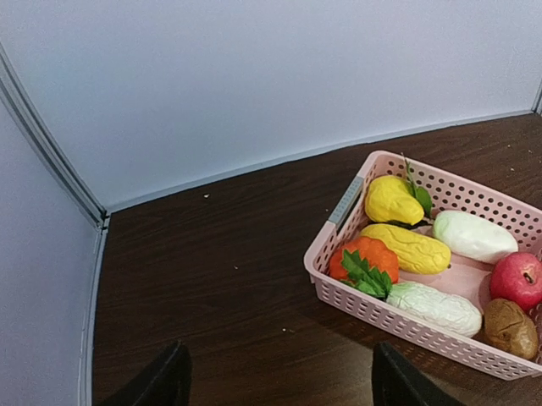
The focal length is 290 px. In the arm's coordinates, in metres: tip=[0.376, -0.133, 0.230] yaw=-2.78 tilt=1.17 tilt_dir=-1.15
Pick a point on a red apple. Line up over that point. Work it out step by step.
Red apple: at (517, 277)
Spot straight below the gripper: (307, 401)
Gap right in the picture ≈ 0.247 m
Gap up in the picture ≈ 0.084 m
Picture right, in the arm's axes = (cos(yaw), sin(yaw)) = (cos(-2.78), sin(-2.78)) = (-0.935, -0.354)
Picture up, in the arm's axes = (-sin(yaw), cos(yaw)) = (0.354, -0.935)
Move = gap right * picture right + gap up * picture up = 0.247 * (-0.935, -0.354) + 0.084 * (0.354, -0.935) = (-0.201, -0.166) m
Goal = tip + move = (0.376, -0.133) + (-0.201, -0.166) = (0.175, -0.299) m
Distance to move = sqrt((-0.201)^2 + (-0.166)^2) = 0.261 m
Lined up before the move (within 0.02 m)? 0.261 >= 0.02, so no
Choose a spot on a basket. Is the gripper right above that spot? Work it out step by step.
Basket: at (452, 192)
Spot straight below the gripper: (307, 401)
Gap right in the picture ≈ 0.212 m
Gap up in the picture ≈ 0.221 m
Picture right, in the arm's axes = (cos(yaw), sin(yaw)) = (cos(-2.78), sin(-2.78)) = (-0.935, -0.354)
Picture up, in the arm's axes = (-sin(yaw), cos(yaw)) = (0.354, -0.935)
Move = gap right * picture right + gap up * picture up = 0.212 * (-0.935, -0.354) + 0.221 * (0.354, -0.935) = (-0.120, -0.282) m
Goal = tip + move = (0.376, -0.133) + (-0.120, -0.282) = (0.256, -0.415) m
Distance to move = sqrt((-0.120)^2 + (-0.282)^2) = 0.306 m
Lined up (within 0.02 m)? 0.306 >= 0.02, so no
